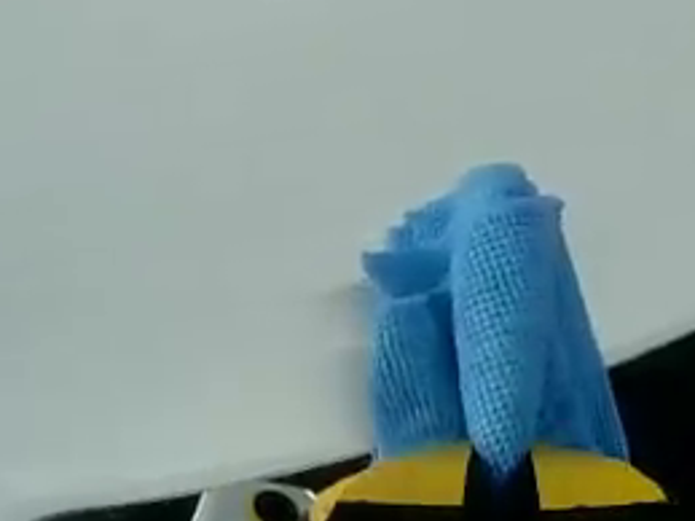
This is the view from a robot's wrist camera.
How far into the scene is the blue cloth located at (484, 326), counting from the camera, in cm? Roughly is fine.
12
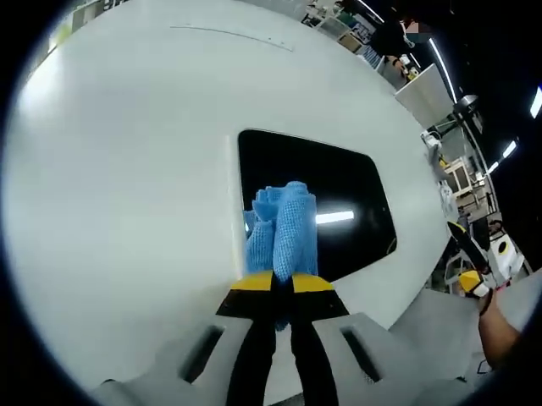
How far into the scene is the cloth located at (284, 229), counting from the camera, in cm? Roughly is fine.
12
